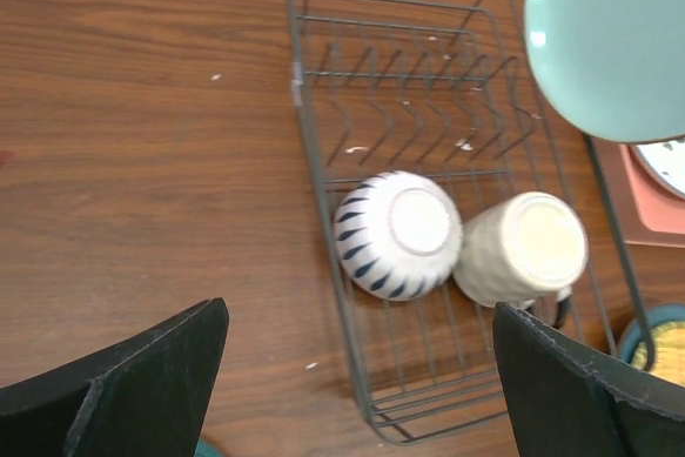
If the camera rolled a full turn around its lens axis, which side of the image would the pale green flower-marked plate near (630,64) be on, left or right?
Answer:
right
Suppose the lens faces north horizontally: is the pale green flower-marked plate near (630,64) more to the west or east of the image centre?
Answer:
east
